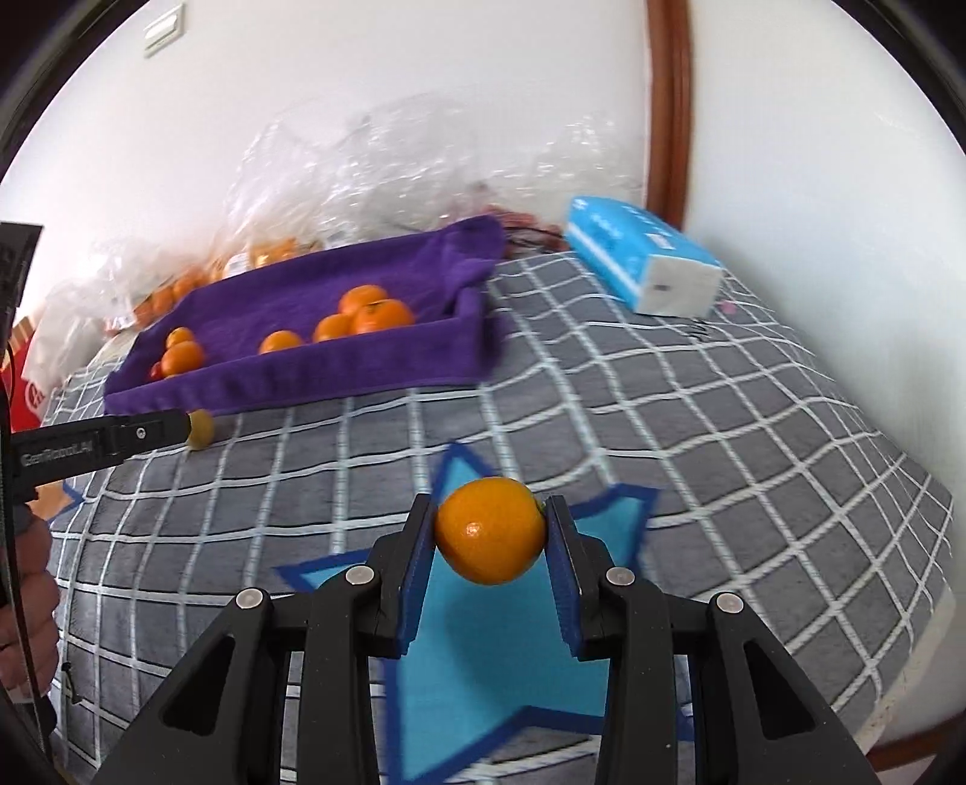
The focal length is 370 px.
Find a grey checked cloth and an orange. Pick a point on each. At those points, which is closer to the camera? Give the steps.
Grey checked cloth: at (790, 505), depth ~ 13.9 cm
Orange: at (491, 527), depth ~ 9.8 cm
Depths: 9.8 < 13.9
Closer to the camera: orange
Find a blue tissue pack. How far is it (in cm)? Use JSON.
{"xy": [645, 262], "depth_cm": 24.2}
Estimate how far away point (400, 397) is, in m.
0.21
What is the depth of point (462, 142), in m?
0.43
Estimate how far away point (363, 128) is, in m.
0.39
